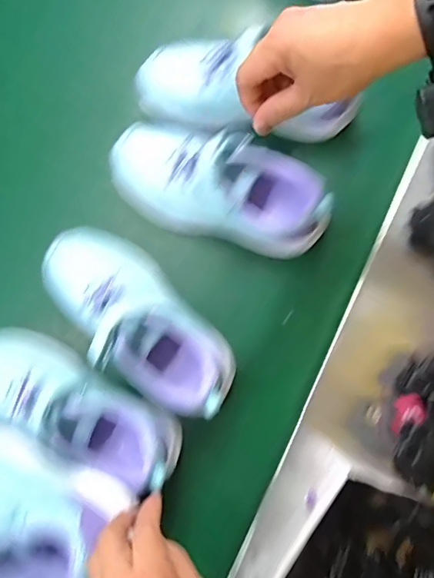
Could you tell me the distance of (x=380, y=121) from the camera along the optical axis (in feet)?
1.683

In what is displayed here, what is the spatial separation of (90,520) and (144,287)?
0.749 feet

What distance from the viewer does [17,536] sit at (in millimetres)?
390

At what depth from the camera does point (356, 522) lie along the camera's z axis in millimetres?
426

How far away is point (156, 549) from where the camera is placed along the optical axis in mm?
295

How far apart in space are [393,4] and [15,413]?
47.6 centimetres

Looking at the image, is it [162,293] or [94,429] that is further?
[162,293]

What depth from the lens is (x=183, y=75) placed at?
1.627ft

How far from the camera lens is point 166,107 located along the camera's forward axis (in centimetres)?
51.7

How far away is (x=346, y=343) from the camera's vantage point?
2.500ft

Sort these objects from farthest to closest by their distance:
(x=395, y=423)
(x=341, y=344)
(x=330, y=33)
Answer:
(x=341, y=344), (x=395, y=423), (x=330, y=33)

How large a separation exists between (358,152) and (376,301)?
0.991 feet

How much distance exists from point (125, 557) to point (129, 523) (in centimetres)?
4.0

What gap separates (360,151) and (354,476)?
35.9cm

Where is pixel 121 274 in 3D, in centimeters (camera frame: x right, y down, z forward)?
(-10.4, -1.5, 49.0)

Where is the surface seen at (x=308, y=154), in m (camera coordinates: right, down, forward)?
(0.108, -0.161, 0.536)

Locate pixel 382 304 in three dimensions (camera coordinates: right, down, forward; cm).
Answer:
(27.5, 2.6, 75.1)

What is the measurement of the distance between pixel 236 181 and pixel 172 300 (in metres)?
0.144

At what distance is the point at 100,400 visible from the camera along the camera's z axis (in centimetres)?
43.7

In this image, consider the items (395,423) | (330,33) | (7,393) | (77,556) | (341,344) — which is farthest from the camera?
(341,344)

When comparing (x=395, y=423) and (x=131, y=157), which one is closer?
(x=395, y=423)

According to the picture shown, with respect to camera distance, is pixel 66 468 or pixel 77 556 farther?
pixel 66 468

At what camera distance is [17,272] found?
89.1cm
